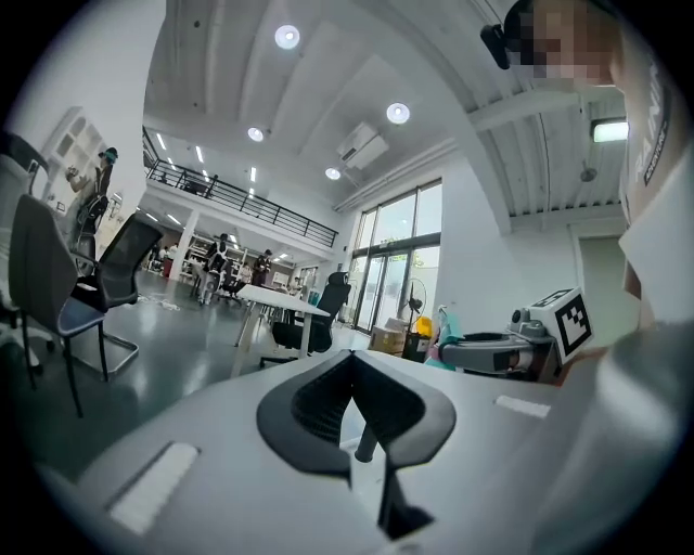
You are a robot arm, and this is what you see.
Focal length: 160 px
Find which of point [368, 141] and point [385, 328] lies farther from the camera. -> point [368, 141]
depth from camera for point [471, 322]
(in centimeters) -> 217
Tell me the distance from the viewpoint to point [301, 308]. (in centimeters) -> 102
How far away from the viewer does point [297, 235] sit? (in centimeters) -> 557
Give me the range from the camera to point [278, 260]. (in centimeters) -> 712
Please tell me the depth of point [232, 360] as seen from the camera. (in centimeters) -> 127
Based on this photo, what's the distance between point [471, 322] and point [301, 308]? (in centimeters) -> 254
